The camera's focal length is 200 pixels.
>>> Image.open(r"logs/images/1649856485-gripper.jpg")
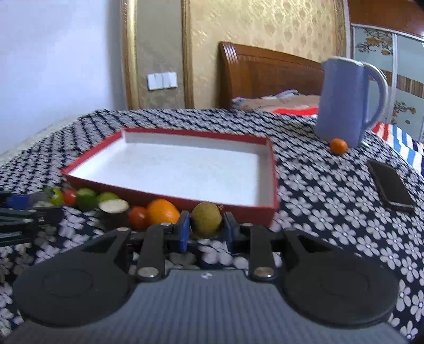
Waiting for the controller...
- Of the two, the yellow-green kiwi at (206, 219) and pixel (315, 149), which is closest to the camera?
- the yellow-green kiwi at (206, 219)
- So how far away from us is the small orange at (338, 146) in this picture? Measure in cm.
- 36.9 cm
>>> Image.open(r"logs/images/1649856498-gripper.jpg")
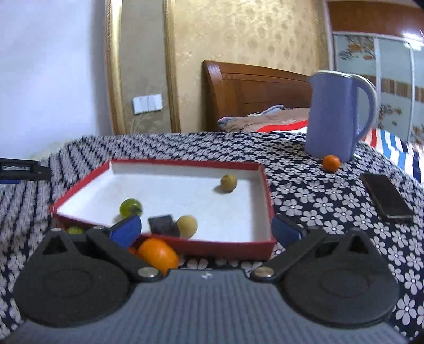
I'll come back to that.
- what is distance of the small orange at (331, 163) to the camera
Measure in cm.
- 37.5 cm
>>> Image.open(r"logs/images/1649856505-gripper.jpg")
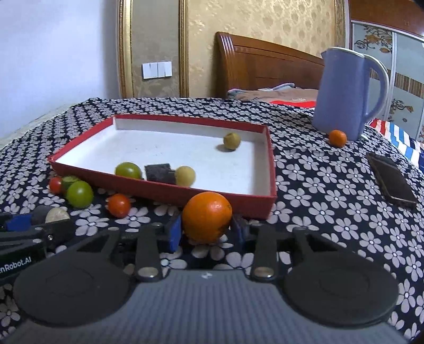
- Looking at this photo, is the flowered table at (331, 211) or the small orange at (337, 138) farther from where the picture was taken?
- the small orange
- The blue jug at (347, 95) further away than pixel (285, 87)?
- no
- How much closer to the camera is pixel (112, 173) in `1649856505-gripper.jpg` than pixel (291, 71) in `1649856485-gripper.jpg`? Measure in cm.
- 121.5 cm
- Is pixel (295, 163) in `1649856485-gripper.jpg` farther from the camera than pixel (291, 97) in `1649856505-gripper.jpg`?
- no
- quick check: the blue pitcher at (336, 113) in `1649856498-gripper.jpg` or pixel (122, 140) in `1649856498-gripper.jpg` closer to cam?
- the blue pitcher at (336, 113) in `1649856498-gripper.jpg`
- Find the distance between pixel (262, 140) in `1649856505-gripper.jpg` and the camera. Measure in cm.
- 34.0 cm
